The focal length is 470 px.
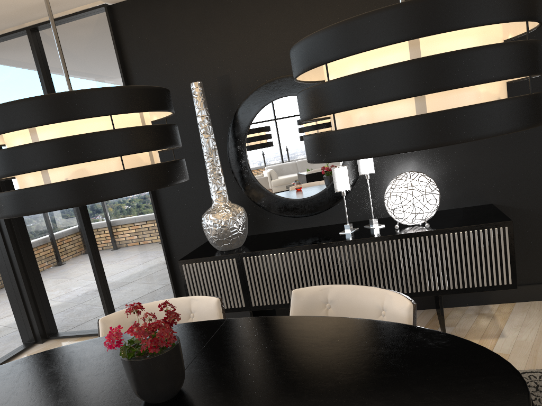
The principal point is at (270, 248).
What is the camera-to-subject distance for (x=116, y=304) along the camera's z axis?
14.3ft

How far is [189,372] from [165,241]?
2.58m

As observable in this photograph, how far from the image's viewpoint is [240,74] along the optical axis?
11.7ft

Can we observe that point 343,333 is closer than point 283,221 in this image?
Yes

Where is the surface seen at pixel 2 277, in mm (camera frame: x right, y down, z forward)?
(-2477, 278, 4308)

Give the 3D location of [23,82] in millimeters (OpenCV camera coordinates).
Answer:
(-2117, -1410, 3988)

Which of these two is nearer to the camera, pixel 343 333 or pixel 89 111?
pixel 89 111

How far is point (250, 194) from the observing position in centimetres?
375

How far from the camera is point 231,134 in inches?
144

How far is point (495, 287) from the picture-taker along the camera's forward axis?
2.93 m

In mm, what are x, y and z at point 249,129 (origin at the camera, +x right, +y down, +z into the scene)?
(-166, -916, 3626)

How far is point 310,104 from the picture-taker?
1005mm

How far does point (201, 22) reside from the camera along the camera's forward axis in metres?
3.52

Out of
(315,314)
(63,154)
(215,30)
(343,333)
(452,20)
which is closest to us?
(452,20)

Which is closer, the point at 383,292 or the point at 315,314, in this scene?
the point at 383,292

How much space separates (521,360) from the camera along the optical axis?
2716 mm

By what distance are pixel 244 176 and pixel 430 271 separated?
160cm

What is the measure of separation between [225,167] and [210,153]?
441mm

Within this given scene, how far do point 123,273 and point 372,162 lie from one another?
2.43 metres

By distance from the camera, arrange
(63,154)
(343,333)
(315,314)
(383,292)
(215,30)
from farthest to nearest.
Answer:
(215,30)
(315,314)
(383,292)
(343,333)
(63,154)

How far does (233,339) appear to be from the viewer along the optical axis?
71.7 inches

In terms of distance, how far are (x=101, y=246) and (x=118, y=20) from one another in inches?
74.2

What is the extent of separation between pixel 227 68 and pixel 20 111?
2.73m
